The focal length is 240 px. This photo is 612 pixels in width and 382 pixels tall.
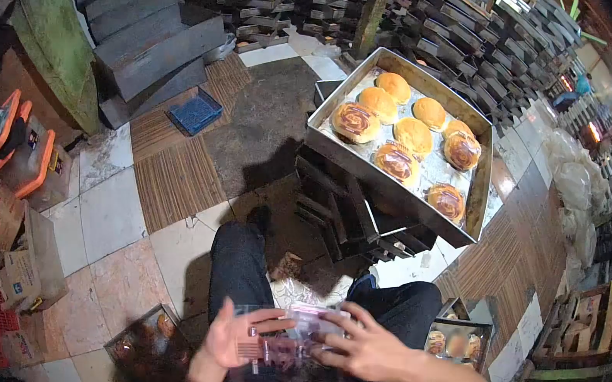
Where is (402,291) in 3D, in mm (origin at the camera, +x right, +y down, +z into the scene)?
(238, 243, 510)

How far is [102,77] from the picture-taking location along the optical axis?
27.86 inches

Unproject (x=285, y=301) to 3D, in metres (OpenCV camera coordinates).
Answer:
(-0.073, 0.416, 0.822)

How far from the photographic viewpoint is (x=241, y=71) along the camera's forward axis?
129.0 cm

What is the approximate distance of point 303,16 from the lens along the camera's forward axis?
1.375 metres

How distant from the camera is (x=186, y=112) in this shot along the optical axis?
1096 millimetres

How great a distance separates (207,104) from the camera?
1.142 meters

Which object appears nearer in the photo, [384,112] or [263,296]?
[263,296]

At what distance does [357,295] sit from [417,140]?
57.5 cm

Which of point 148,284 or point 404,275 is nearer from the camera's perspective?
point 148,284

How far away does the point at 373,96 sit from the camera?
0.520 m

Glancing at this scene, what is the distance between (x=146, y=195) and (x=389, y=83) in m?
1.056

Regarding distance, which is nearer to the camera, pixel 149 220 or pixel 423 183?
pixel 423 183

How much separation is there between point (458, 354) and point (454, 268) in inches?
18.25

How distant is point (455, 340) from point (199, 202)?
3.882 feet

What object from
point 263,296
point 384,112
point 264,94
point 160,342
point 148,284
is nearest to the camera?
point 263,296

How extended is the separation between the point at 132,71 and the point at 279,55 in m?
2.228

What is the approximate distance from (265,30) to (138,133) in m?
1.001

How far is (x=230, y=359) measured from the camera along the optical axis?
276 mm

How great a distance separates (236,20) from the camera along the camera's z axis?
112.1cm

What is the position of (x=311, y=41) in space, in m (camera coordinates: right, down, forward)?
(0.051, -1.093, 1.483)

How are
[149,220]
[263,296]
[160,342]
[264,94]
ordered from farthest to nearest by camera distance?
1. [264,94]
2. [149,220]
3. [160,342]
4. [263,296]

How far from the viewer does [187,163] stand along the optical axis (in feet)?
3.293
